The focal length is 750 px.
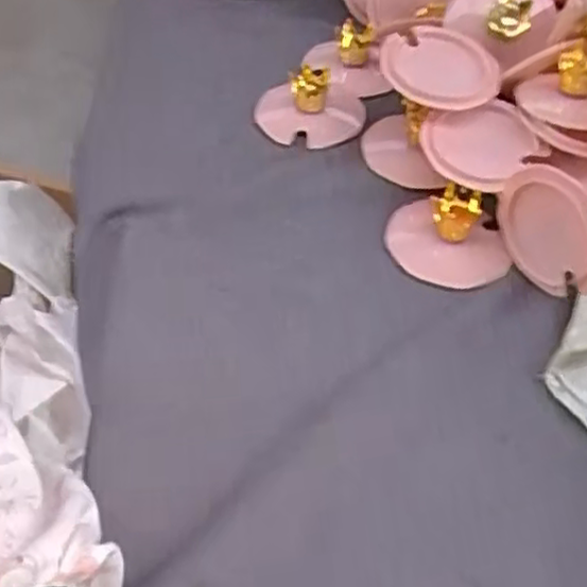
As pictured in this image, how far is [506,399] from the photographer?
15.34 inches

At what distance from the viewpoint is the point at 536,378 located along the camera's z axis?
399mm

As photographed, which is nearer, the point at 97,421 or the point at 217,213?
the point at 97,421

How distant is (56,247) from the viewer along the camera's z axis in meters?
0.740

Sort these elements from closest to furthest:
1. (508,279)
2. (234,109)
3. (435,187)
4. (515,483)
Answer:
(515,483)
(508,279)
(435,187)
(234,109)

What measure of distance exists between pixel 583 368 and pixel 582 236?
0.073 metres

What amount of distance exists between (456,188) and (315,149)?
0.358 feet

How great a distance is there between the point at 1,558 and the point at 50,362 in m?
0.448

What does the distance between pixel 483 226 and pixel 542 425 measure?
141 mm

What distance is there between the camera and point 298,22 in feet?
2.244

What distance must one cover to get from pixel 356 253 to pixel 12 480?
0.267 m

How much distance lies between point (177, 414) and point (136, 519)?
60 mm

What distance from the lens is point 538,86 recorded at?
1.671 ft

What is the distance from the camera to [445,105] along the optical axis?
1.558 feet

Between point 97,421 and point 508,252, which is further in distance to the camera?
point 508,252

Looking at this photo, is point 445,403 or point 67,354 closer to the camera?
point 445,403

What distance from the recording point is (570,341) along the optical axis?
402mm

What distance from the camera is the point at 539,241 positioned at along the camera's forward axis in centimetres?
43.3

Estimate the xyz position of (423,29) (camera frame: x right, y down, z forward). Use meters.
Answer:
(0.088, -0.180, 0.511)

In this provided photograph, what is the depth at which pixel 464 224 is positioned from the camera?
0.452 m

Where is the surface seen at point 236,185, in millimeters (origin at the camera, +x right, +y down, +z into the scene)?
(-38, -72, 494)

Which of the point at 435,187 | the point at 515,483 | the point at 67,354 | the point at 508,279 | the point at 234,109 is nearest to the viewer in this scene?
the point at 515,483

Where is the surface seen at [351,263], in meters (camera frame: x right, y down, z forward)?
(0.037, -0.019, 0.470)
